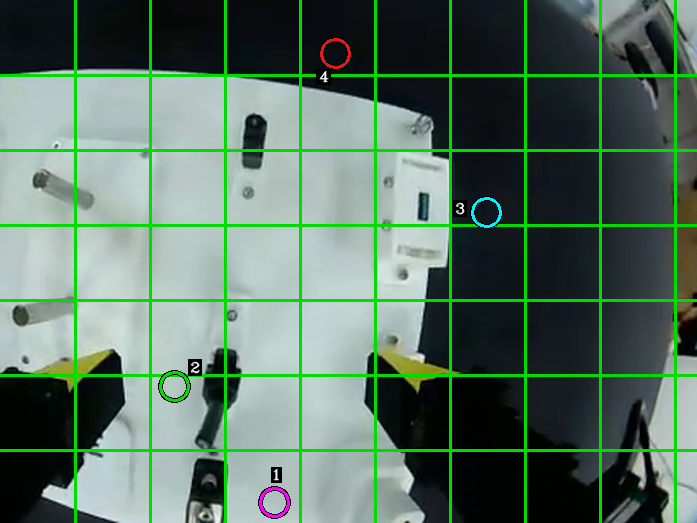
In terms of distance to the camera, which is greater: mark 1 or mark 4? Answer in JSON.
{"value": "mark 4"}
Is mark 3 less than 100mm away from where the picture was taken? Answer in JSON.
{"value": false}
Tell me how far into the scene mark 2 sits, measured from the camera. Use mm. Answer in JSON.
{"value_mm": 136}
